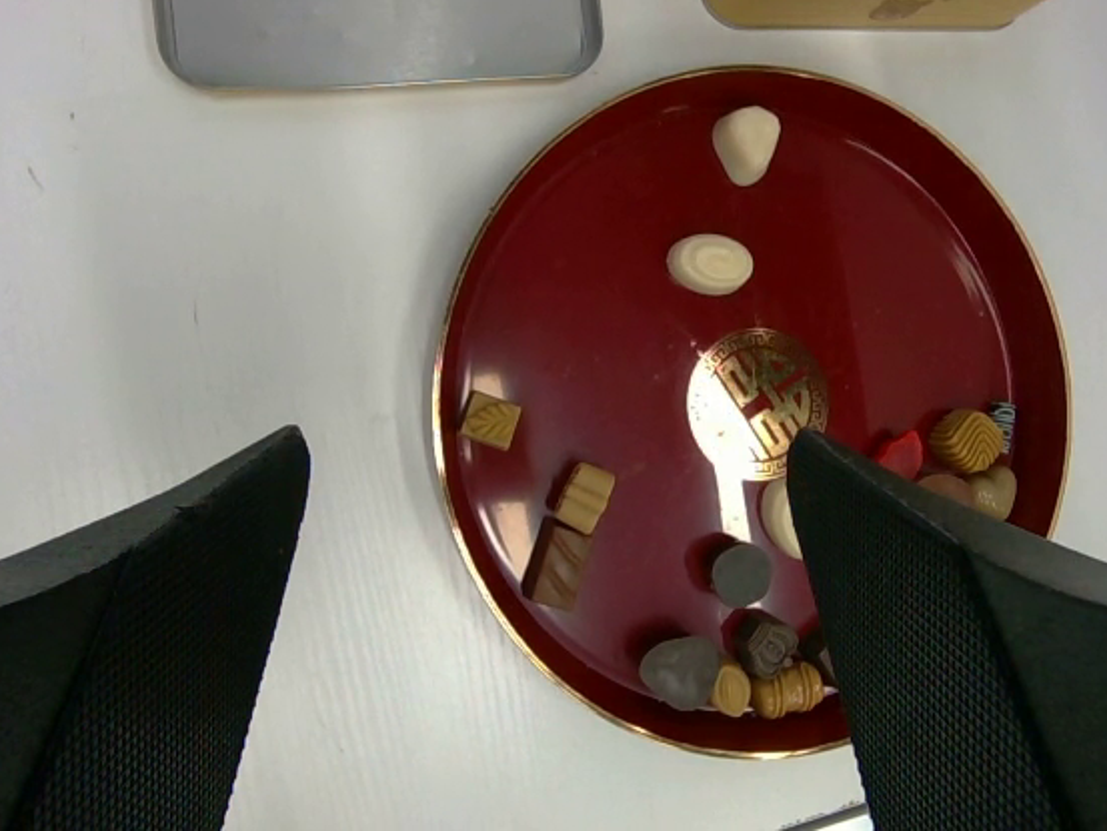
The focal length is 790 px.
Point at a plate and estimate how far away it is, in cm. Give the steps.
Pixel: (893, 305)
Endpoints: (510, 633), (969, 164)
Size in the image = √((969 - 510)² + (633 - 164)²) = 656 px
Physical size ≈ 29.7 cm
Depth = focal length × physical size / size in the image = 790 × 29.7 / 656 = 35.8 cm
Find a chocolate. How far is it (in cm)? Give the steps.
Pixel: (551, 581)
Endpoints: (545, 603), (569, 528)
Size in the image = √((569 - 545)² + (603 - 528)²) = 79 px
Physical size ≈ 3.2 cm
Depth = focal length × physical size / size in the image = 790 × 3.2 / 79 = 32.0 cm
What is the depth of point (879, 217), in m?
0.382
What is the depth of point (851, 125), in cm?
37.2
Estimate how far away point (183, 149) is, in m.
0.320
